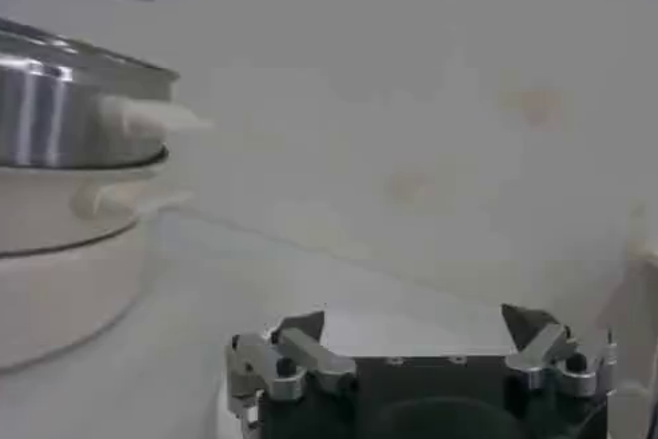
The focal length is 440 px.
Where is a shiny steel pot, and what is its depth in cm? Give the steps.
Location: (46, 110)
Opposite edges: (66, 168), (71, 39)
Span in the image = √((71 - 66)² + (168 - 39)²) = 129 px
Actual span ≈ 7.9 cm
Distance = focal length × actual span / span in the image = 440 × 7.9 / 129 = 26.9 cm
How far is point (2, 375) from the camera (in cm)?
29.7
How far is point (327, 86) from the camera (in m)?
0.63
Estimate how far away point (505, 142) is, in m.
0.64
